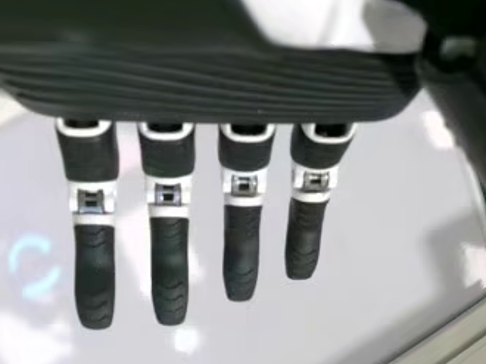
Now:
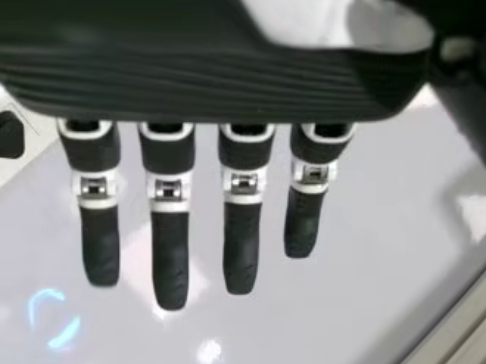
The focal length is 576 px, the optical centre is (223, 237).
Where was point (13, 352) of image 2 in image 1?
out of view
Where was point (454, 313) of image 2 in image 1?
[413, 353]
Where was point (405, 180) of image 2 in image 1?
[396, 213]
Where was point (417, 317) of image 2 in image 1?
[376, 349]
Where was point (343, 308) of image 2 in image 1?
[306, 322]
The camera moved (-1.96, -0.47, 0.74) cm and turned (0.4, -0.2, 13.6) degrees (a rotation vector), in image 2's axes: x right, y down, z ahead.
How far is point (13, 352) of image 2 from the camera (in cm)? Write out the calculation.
Same point in image 1: out of view, so can't triangulate
Depth by eye: about 54.3 cm
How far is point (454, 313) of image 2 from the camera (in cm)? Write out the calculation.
Same point in image 1: (413, 353)
Lens distortion: too large to triangulate
Depth by eye: about 68.4 cm
